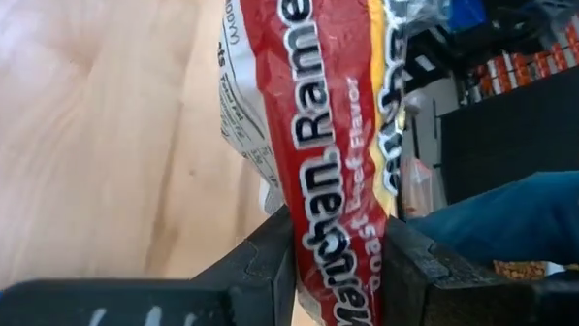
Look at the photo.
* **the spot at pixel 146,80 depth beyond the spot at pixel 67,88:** 1.1in.
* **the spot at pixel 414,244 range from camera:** 2.8in.
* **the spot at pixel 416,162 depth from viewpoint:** 80.5in.
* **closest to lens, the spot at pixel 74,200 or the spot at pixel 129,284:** The spot at pixel 129,284.
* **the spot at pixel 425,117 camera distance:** 97.7in.
